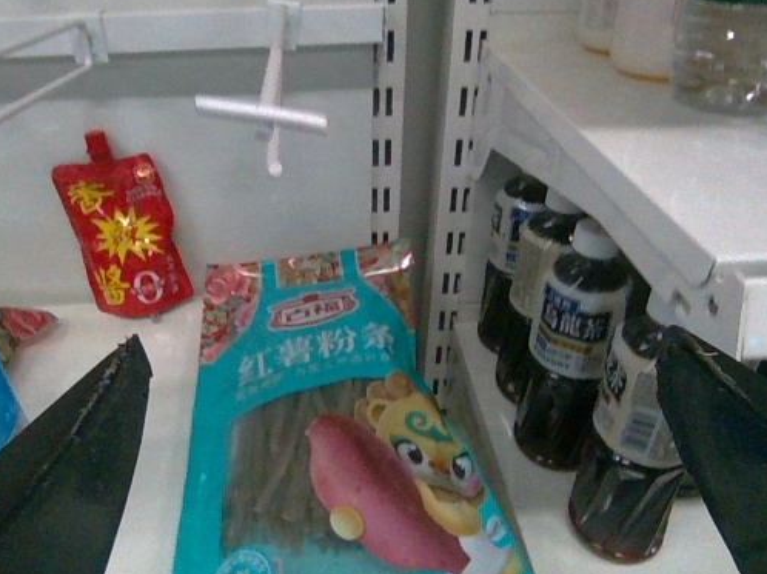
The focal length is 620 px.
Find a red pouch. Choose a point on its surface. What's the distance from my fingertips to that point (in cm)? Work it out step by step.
Where the fingertips would meet: at (396, 370), depth ≈ 10.0 cm
Red pouch: at (122, 237), depth ≈ 56.3 cm
Ahead = object depth - fingertip depth = 56.3 - 10.0 = 46.3 cm
Right of the fingertips ≈ -20.9 cm
Down from the fingertips ≈ -1.6 cm
Total distance = √(ahead² + right² + down²) = √(46.3² + (-20.9)² + (-1.6)²) = 50.8 cm
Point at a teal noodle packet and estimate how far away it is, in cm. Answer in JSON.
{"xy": [330, 447], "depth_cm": 39.4}
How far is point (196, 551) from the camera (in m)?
0.36
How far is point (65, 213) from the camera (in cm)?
57.2
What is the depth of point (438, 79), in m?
0.57
